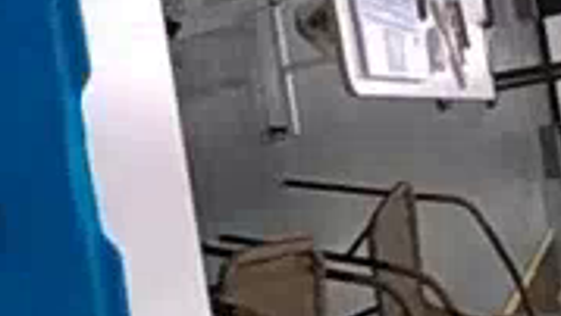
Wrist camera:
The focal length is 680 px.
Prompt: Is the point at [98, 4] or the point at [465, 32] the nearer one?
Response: the point at [98, 4]

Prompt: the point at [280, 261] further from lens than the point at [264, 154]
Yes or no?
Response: no

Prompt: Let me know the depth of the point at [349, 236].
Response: 2.77 metres

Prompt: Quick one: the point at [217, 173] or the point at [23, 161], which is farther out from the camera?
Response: the point at [217, 173]

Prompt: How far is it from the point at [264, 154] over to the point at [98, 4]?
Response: 1.78 metres

